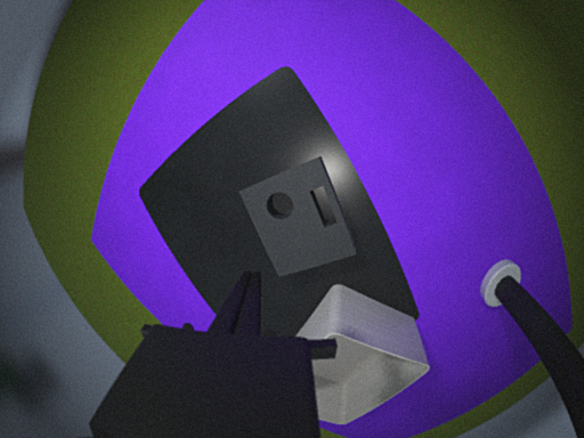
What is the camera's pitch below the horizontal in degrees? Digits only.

69

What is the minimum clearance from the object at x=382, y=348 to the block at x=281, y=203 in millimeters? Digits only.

55

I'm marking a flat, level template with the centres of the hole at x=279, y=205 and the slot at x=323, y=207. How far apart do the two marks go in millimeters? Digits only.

58

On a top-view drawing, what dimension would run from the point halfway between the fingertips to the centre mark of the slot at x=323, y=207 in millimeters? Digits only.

38

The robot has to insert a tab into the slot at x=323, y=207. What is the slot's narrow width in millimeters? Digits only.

19

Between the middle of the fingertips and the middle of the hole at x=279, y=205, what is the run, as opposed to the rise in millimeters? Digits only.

23

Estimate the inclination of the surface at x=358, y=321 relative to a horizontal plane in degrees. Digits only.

90

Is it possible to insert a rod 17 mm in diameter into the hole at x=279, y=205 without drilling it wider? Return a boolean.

True

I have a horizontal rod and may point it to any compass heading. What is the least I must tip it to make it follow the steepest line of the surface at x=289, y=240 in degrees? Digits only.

0

